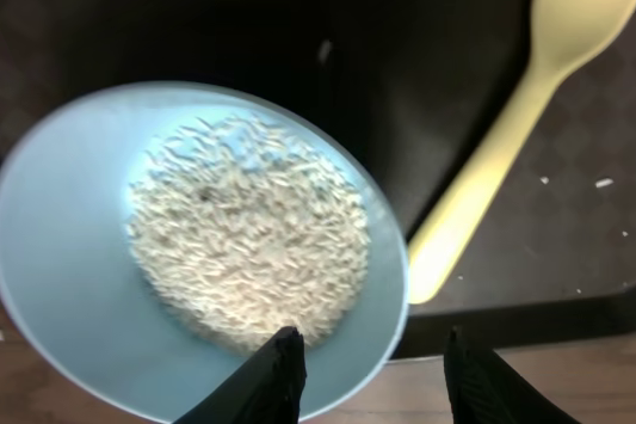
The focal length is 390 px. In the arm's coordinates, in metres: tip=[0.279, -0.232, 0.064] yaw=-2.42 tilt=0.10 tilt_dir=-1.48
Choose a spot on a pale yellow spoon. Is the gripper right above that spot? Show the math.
Pale yellow spoon: at (578, 19)
Where the gripper would land: (359, 253)
Gap right in the picture ~ 0.068 m
Gap up in the picture ~ 0.079 m
Picture right, in the arm's axes = (cos(yaw), sin(yaw)) = (cos(-2.42), sin(-2.42)) = (-0.751, -0.661)
Picture up, in the arm's axes = (-sin(yaw), cos(yaw)) = (0.661, -0.751)
Move = gap right * picture right + gap up * picture up = 0.068 * (-0.751, -0.661) + 0.079 * (0.661, -0.751) = (0.001, -0.104) m
Target = tip + move = (0.279, -0.232) + (0.001, -0.104) = (0.280, -0.336) m
Distance to move = sqrt(0.001**2 + (-0.104)**2) = 0.104 m
Lined up (within 0.02 m)? 0.104 >= 0.02, so no
